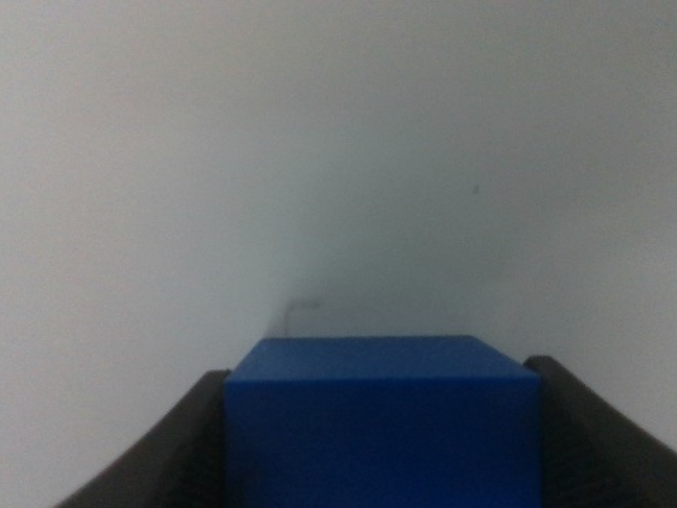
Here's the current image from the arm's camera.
greater camera distance (the point at (45, 436), the point at (260, 412)): the point at (45, 436)
depth of the point at (30, 270): 16.3 centimeters
depth order the point at (536, 150) vs the blue cube located at (381, 425) - farther: the point at (536, 150)
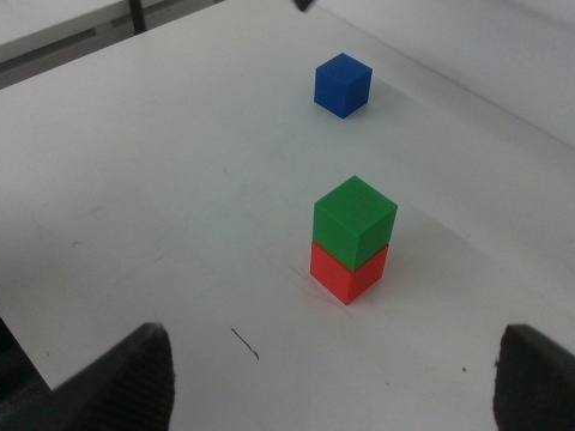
greater camera distance (the red cube located at (346, 272), the blue cube located at (343, 85)): the blue cube
depth of the point at (560, 340): 48.3 centimeters
depth order the point at (484, 194) vs the green cube located at (352, 220) - farther: the point at (484, 194)
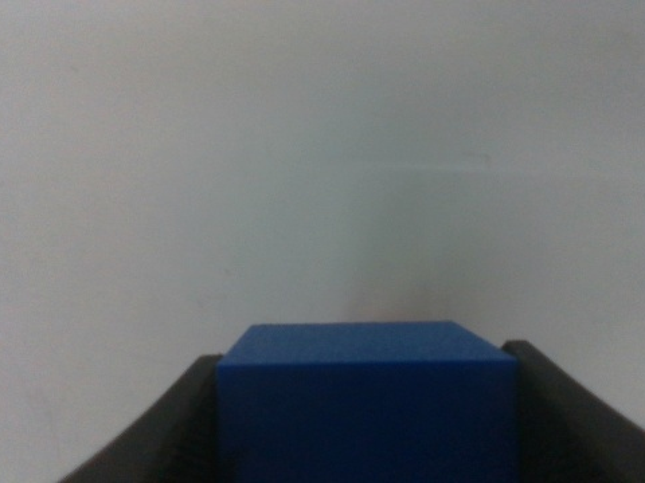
greater camera distance (the point at (10, 173), the blue cube located at (368, 401)): the point at (10, 173)
depth of the point at (354, 126): 31.9 centimeters
depth order the point at (225, 373) vs the point at (203, 94) - farther: the point at (203, 94)
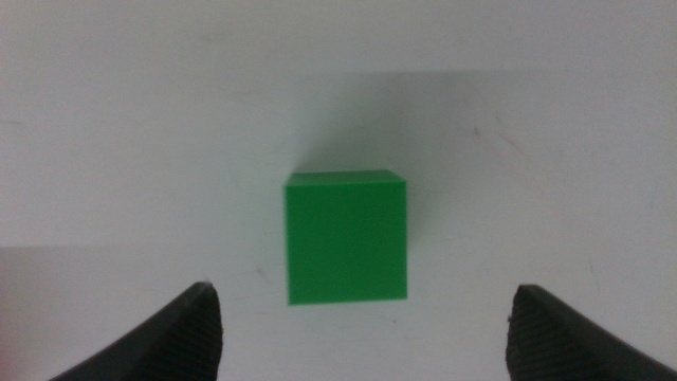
greater camera distance (the point at (260, 20), the green cube located at (346, 237)): the point at (260, 20)
depth of the point at (608, 362): 8.1 centimeters
depth order the point at (536, 319) vs the point at (18, 361) - farther: the point at (18, 361)
